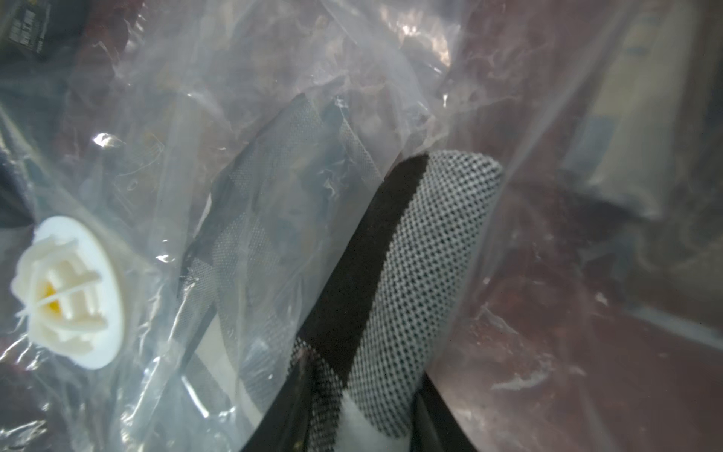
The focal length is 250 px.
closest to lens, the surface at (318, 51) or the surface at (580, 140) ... The surface at (580, 140).
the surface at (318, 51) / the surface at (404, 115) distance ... 9 cm.
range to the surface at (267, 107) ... 22 cm.
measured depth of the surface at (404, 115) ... 18 cm.
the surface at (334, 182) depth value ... 19 cm.
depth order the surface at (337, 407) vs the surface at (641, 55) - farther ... The surface at (641, 55).
